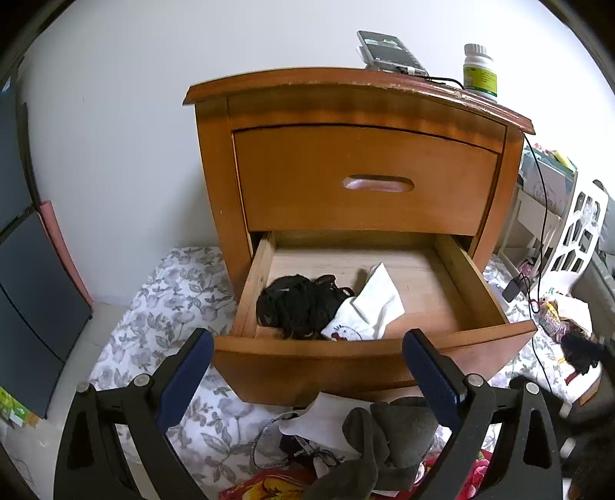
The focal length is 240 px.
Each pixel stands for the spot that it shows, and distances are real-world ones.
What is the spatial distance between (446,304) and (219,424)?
0.460 m

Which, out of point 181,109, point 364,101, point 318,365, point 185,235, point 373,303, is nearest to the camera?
point 318,365

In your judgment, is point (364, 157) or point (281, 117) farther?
point (364, 157)

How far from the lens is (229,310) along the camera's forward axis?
571 mm

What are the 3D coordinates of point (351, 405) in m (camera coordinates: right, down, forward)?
(0.048, 0.152, 0.219)

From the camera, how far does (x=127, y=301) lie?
1104mm

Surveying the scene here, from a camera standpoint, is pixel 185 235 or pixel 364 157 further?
pixel 185 235

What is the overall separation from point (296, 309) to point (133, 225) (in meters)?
0.884

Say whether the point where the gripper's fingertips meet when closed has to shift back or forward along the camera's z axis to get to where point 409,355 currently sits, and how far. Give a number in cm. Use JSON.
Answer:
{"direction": "back", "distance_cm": 2.9}

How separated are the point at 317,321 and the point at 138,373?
459mm

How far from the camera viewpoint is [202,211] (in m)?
0.746

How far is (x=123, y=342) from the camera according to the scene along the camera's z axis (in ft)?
1.539

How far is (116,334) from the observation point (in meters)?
0.487

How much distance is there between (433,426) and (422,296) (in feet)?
0.754

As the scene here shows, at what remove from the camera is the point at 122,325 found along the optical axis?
514mm

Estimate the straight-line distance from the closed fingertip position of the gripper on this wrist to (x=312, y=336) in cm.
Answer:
18.2

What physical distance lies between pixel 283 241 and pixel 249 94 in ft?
0.992

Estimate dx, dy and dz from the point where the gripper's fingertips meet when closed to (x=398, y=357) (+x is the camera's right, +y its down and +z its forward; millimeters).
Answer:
(82, 49, 58)

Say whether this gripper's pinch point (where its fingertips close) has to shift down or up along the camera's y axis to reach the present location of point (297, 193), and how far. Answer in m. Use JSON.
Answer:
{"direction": "up", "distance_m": 0.129}

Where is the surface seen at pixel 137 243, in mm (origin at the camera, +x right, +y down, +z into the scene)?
(-746, -92, 846)

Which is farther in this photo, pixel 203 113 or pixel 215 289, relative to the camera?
pixel 215 289

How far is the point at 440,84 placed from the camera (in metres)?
0.178

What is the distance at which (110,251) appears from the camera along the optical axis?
0.885 meters

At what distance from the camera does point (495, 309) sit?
25.3cm

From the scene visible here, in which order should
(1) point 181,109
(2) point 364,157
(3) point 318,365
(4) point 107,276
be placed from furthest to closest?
1. (4) point 107,276
2. (1) point 181,109
3. (2) point 364,157
4. (3) point 318,365

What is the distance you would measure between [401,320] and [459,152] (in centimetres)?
26.1

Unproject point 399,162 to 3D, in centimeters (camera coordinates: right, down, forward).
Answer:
(12.0, -13.2, 26.8)
